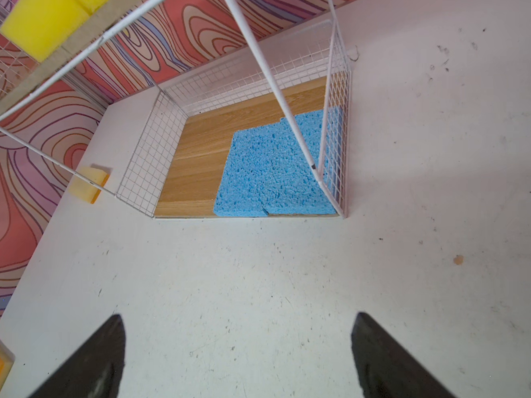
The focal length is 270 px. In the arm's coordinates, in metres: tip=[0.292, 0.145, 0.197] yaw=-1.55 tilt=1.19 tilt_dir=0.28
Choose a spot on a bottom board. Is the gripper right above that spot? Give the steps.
Bottom board: at (192, 184)
Going straight down, the gripper lands at: (351, 365)
Error right in the image ≈ -0.177 m
Error up in the image ≈ 0.226 m
Image right, in the arm's axes = (cos(yaw), sin(yaw)) = (cos(-1.55), sin(-1.55)) = (0.021, -1.000)
Image up, in the arm's axes = (-sin(yaw), cos(yaw)) = (1.000, 0.021)
Move = error right · image right + error up · image up = -0.177 · (0.021, -1.000) + 0.226 · (1.000, 0.021) = (0.222, 0.182) m
New position = tip + move = (0.292, 0.145) + (0.222, 0.182) = (0.514, 0.327) m
Distance to move = √(0.222² + 0.182²) = 0.287 m
Lined up (within 0.02 m)? 0.287 ≥ 0.02, so no
